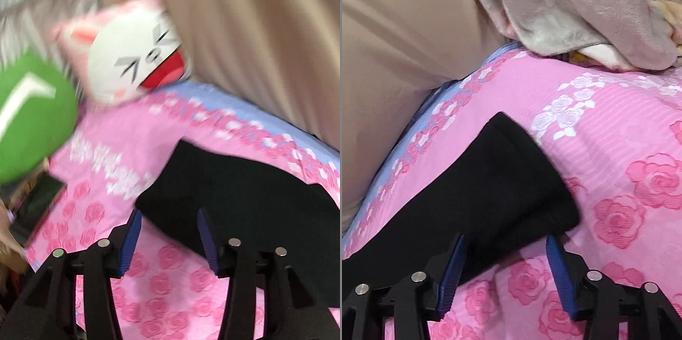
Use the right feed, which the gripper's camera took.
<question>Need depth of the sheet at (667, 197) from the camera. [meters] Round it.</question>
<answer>around 0.09 m</answer>
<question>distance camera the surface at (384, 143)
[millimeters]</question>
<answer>around 502 mm</answer>
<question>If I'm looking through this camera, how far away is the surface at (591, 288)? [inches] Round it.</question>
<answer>around 3 in</answer>
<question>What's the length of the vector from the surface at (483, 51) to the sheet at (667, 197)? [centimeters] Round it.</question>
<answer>around 49 cm</answer>
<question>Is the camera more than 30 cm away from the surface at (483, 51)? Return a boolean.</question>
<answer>true</answer>
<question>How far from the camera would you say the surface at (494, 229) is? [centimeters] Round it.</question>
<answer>around 14 cm</answer>
